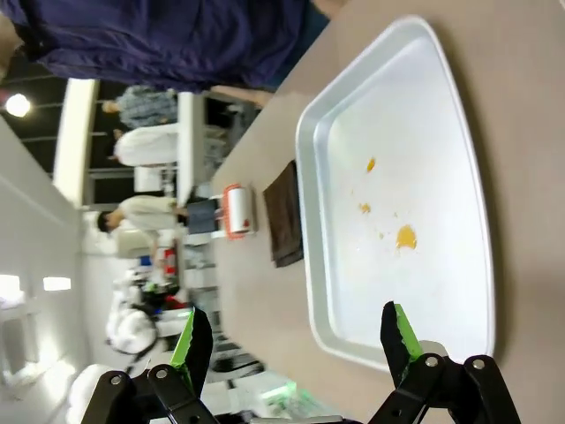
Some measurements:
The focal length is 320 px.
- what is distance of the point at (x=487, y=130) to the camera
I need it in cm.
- ~22.9 cm
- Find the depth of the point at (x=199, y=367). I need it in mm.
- ~112 mm
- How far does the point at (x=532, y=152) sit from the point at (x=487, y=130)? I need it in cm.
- ~4.9 cm
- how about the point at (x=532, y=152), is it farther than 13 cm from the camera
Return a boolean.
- True
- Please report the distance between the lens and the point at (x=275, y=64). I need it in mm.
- ~626 mm
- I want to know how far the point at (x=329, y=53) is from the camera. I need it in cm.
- ~45.5 cm
